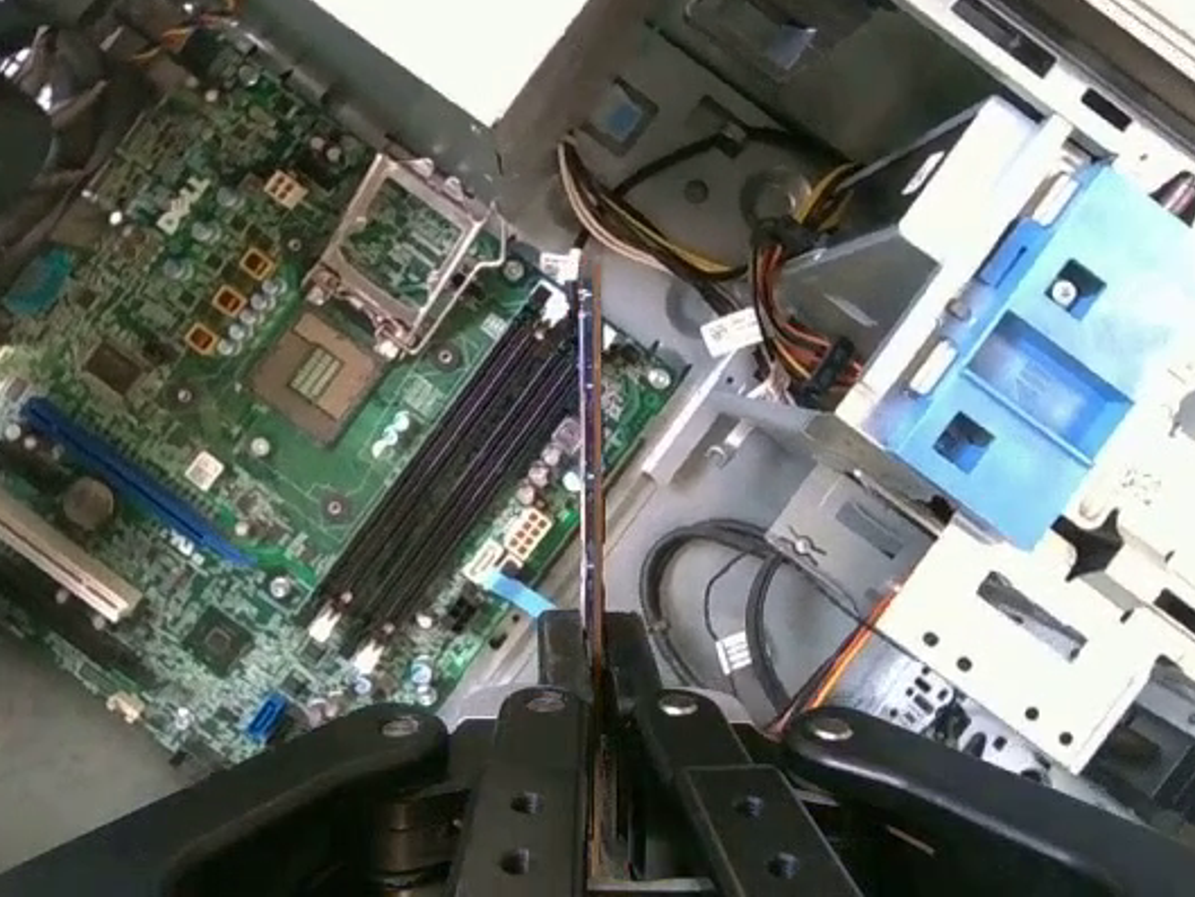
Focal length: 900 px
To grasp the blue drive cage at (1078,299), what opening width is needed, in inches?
1.8 in.

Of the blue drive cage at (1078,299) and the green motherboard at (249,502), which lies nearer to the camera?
The blue drive cage.

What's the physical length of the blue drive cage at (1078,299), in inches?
3.2 in.

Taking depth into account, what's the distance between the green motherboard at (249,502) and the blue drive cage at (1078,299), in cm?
29.2 cm.

